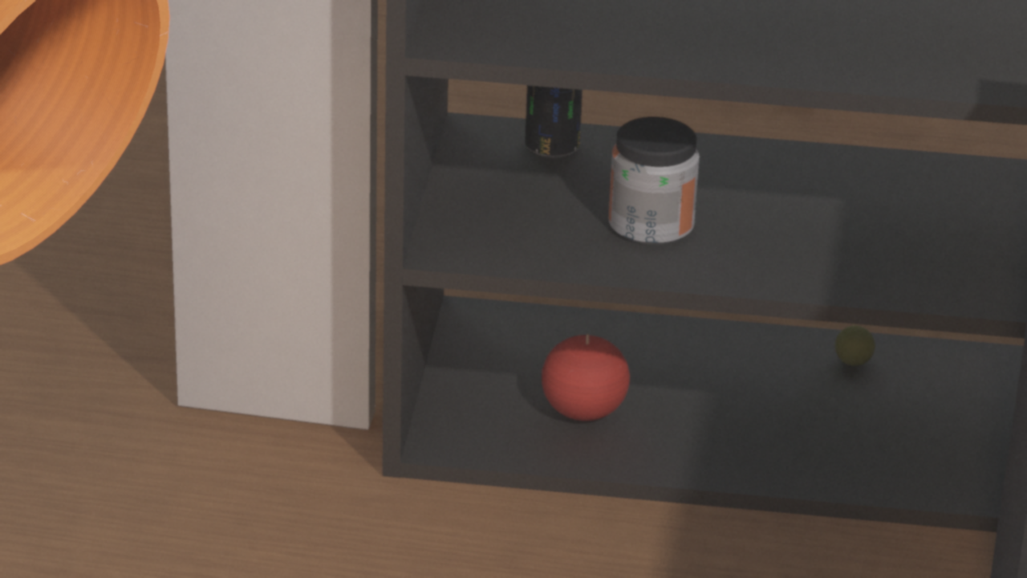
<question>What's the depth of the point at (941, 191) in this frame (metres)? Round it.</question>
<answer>2.8m</answer>
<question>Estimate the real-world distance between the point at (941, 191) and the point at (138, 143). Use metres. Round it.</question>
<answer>1.0m</answer>
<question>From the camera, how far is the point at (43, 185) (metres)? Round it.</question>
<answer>0.7m</answer>
